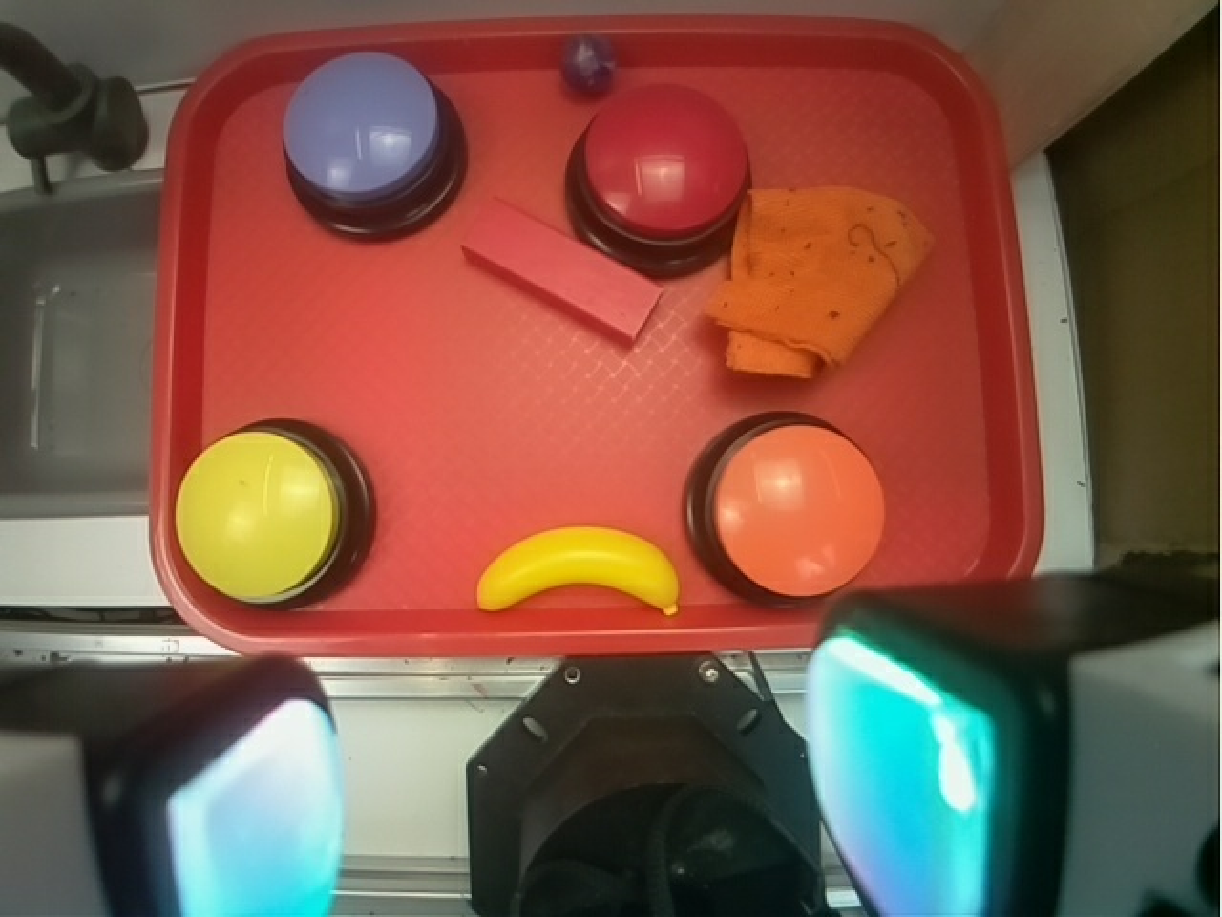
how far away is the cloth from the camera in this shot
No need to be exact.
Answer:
Roughly 28 centimetres
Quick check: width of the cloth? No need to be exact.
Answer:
Roughly 8 centimetres
